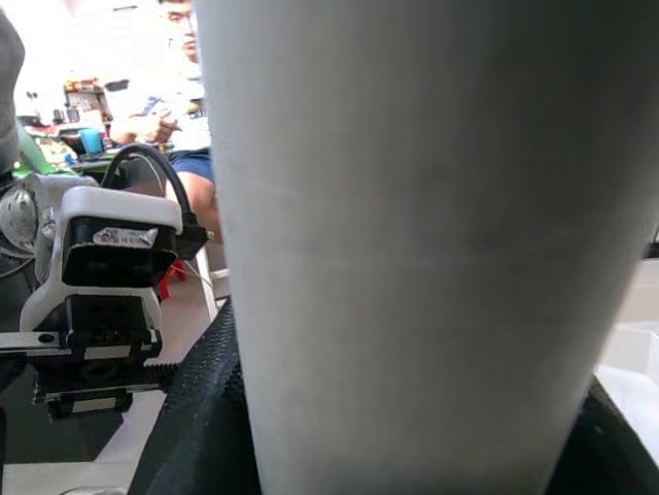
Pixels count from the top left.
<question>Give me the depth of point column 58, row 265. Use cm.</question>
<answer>about 17.0 centimeters</answer>
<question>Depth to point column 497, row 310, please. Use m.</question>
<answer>about 0.045 meters</answer>
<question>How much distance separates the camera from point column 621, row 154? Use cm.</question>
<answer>about 4.1 centimeters</answer>
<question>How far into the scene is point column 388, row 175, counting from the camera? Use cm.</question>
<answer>about 4.1 centimeters</answer>
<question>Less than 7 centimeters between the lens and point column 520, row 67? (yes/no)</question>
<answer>yes</answer>
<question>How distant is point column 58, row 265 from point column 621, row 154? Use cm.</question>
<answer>about 19.1 centimeters</answer>
